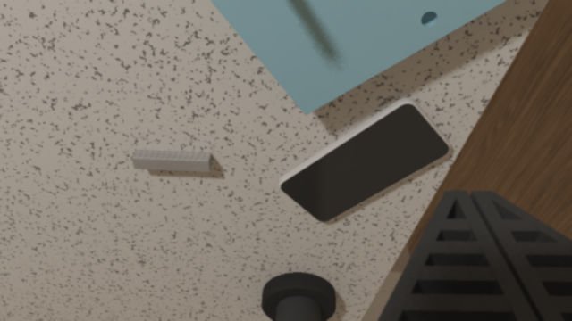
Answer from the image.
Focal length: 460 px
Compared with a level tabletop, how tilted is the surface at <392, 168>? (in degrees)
0°
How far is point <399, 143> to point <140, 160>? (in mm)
232 mm
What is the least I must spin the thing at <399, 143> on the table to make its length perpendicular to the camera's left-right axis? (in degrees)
45°
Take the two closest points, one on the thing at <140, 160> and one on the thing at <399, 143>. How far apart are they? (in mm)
66 mm
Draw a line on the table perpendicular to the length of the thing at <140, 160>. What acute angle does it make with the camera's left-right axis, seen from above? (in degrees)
88°
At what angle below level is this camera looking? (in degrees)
50°
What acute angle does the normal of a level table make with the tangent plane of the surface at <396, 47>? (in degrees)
90°
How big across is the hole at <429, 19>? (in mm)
11 mm
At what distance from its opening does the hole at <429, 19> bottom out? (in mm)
7 mm
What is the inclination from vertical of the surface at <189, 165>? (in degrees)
88°
